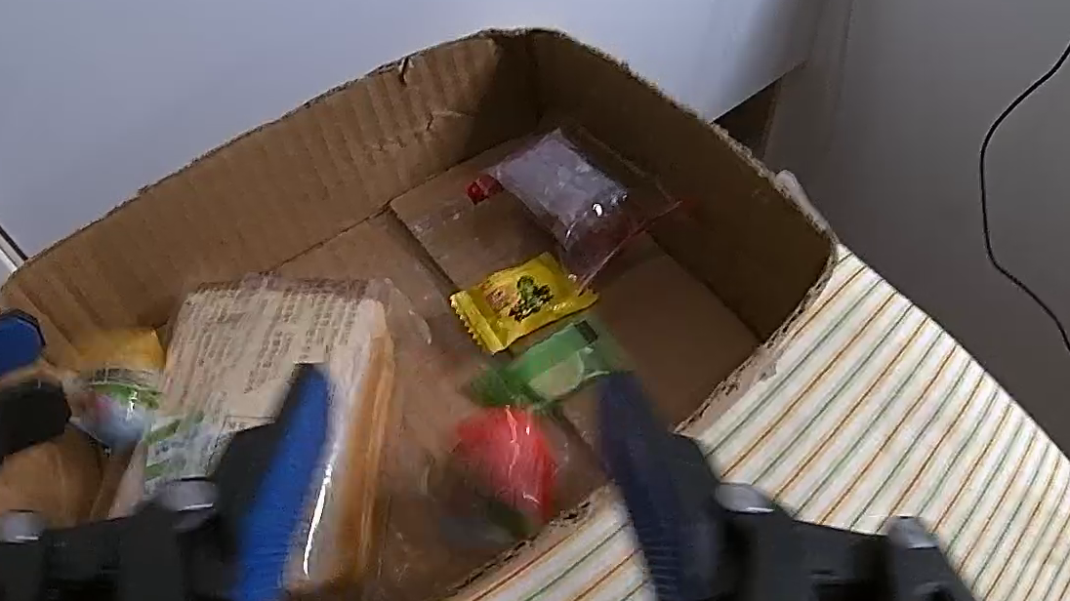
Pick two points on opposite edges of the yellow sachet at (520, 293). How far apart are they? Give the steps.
Physical size ≈ 2.3 cm
Endpoints: (508, 268), (537, 328)
Size in pixels = √((537 − 508)² + (328 − 268)²) = 67 px
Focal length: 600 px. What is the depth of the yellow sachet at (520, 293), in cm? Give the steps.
Depth = focal length × physical size / size in pixels = 600 × 2.3 / 67 = 20.6 cm
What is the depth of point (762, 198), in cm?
17.3
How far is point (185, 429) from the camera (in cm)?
16.3
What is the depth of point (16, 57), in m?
0.170
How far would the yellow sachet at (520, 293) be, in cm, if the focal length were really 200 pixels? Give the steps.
Depth = focal length × physical size / size in pixels = 200 × 2.3 / 67 = 6.9 cm
